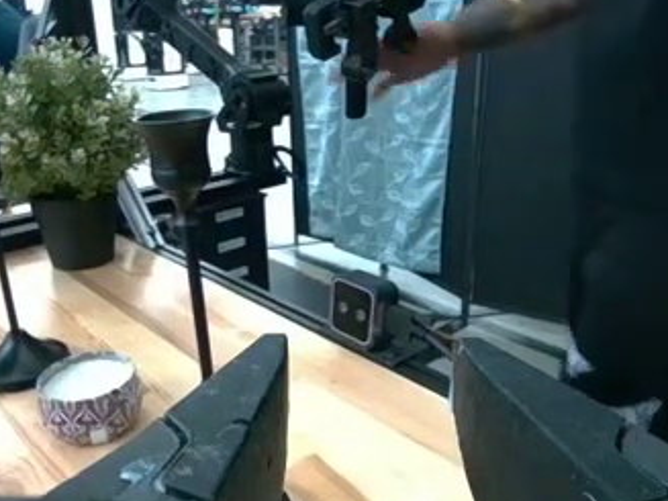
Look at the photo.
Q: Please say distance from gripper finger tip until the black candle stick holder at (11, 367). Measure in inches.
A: Around 17.4 inches
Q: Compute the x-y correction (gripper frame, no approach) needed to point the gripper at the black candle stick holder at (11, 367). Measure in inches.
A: Left 9.1 inches, down 7.1 inches
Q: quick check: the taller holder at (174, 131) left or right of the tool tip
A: Left
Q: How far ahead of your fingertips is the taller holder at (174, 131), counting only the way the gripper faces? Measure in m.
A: Around 0.162 metres
